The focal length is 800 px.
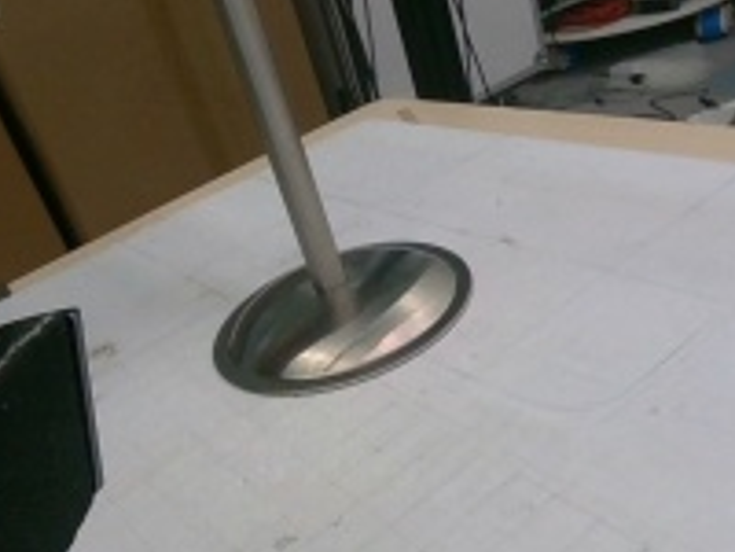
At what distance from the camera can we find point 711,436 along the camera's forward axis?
0.285m

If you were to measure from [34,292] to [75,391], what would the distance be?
0.579m

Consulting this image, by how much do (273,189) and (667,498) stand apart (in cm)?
46.8

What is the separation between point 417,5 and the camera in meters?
1.424

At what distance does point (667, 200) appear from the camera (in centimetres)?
45.2

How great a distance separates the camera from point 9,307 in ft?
2.009

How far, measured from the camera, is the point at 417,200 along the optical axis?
56.0 cm

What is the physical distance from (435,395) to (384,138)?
38.9cm

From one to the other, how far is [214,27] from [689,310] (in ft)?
5.854

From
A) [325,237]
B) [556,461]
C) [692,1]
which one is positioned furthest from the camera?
[692,1]

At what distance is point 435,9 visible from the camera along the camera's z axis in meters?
1.435

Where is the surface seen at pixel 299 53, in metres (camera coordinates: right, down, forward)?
(-0.170, -0.558, 2.036)

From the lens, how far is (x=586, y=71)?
9.108ft

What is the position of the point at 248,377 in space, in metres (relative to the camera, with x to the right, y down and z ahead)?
(-0.062, 0.052, 0.412)

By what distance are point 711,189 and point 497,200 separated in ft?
0.427

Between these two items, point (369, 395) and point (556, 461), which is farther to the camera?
point (369, 395)

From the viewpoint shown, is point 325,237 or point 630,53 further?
point 630,53

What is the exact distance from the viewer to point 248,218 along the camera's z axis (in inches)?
24.61

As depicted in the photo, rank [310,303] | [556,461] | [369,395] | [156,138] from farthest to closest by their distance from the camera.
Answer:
1. [156,138]
2. [310,303]
3. [369,395]
4. [556,461]

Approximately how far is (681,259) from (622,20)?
259.4 centimetres

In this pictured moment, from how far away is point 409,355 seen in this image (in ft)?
1.275

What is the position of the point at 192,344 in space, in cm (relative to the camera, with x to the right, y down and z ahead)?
(-10.2, 4.0, 47.0)

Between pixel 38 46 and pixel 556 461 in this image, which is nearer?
pixel 556 461
